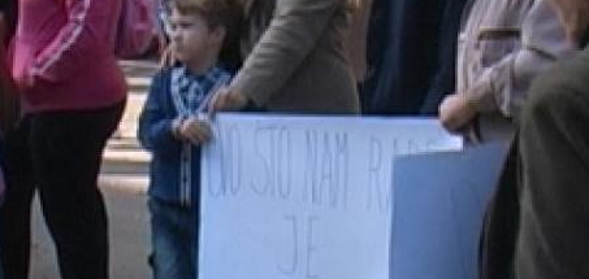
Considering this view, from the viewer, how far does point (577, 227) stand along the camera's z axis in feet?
7.26

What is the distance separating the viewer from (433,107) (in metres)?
4.91

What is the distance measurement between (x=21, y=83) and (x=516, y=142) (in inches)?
147

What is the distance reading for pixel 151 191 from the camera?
18.5 ft

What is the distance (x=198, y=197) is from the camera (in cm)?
548

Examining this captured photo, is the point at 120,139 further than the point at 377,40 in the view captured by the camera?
Yes

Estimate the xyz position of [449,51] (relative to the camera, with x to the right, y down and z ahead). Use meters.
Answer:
(0.41, -0.23, 4.84)

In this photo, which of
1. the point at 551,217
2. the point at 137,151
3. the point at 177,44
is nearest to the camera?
the point at 551,217

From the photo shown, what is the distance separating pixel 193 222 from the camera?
5.56 meters

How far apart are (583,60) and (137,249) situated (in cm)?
549

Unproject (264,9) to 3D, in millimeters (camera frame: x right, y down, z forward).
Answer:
(-90, -393, 5496)

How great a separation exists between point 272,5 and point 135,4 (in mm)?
751

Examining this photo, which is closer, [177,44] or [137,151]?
[177,44]

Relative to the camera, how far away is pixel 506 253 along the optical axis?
96.1 inches

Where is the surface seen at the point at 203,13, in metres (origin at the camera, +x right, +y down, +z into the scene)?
(-0.27, -0.37, 5.34)

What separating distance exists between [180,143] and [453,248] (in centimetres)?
258

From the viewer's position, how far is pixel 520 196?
2349 millimetres

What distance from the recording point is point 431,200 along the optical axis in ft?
9.59

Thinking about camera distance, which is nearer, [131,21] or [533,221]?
[533,221]

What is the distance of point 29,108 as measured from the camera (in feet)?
19.6

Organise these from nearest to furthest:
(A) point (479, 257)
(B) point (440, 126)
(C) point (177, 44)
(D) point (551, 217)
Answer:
1. (D) point (551, 217)
2. (A) point (479, 257)
3. (B) point (440, 126)
4. (C) point (177, 44)

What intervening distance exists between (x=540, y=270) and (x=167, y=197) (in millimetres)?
3373

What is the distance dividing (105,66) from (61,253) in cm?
67
